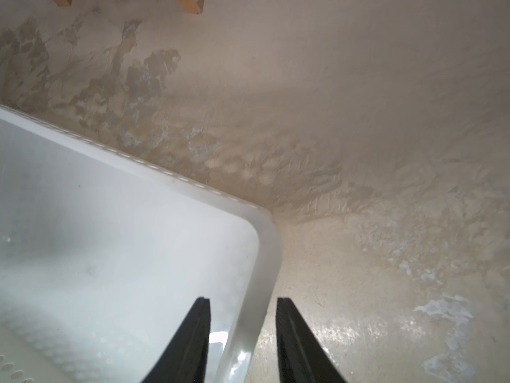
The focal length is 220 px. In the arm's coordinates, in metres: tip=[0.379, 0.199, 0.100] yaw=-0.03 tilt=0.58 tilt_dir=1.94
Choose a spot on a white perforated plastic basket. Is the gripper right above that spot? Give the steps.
White perforated plastic basket: pixel (85, 244)
Where the gripper would land: (246, 308)
Error right in the picture ~ -0.192 m
Error up in the picture ~ 0.005 m
Picture right, in the arm's axes = (cos(yaw), sin(yaw)) = (cos(-0.03), sin(-0.03)) = (1.000, -0.030)
Picture up, in the arm's axes = (-sin(yaw), cos(yaw)) = (0.030, 1.000)
Move = error right * picture right + error up * picture up = -0.192 * (1.000, -0.030) + 0.005 * (0.030, 1.000) = (-0.192, 0.011) m
Goal = tip + move = (0.379, 0.199) + (-0.192, 0.011) = (0.187, 0.210) m
Distance to move = sqrt((-0.192)**2 + 0.011**2) = 0.192 m
Lined up (within 0.02 m)? 0.192 >= 0.02, so no
